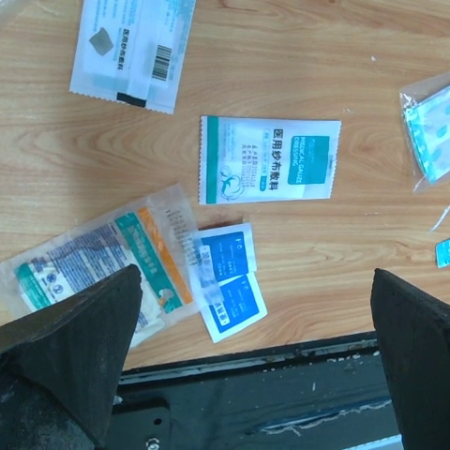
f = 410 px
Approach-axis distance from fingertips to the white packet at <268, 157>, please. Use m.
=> Roughly 0.138 meters
